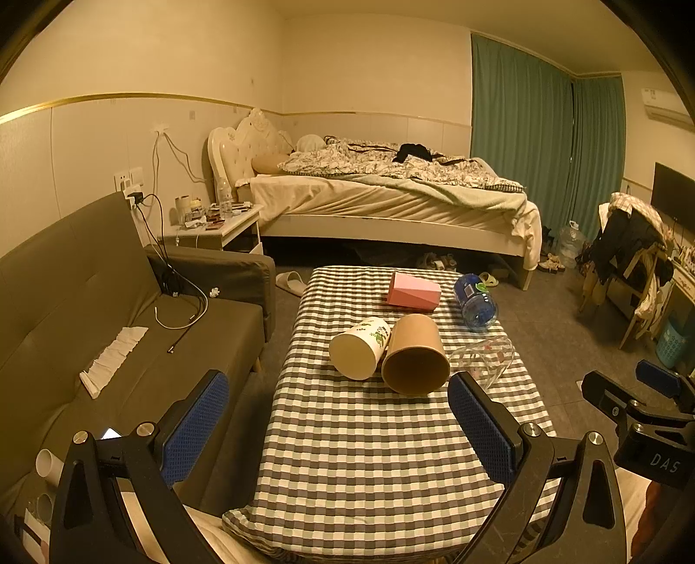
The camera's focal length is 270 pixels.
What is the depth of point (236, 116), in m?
1.553
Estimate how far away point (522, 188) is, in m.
1.284
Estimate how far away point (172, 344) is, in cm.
68.3
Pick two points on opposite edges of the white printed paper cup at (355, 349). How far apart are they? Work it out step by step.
True size ≈ 9.2 cm
Opposite edges: (343, 375), (371, 317)
Apparent size = √((371 − 343)² + (375 − 317)²) = 64 px
